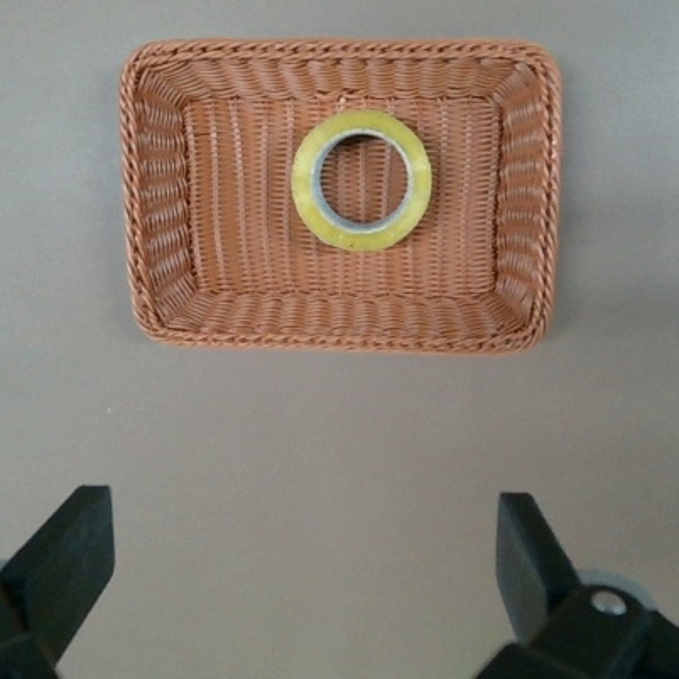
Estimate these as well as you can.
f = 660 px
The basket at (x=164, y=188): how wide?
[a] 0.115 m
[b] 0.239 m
b
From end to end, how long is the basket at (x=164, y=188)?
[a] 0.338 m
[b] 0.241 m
a
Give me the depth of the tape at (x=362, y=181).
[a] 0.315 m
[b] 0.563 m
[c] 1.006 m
b
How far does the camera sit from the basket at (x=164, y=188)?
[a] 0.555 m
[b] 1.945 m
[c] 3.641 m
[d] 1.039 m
a
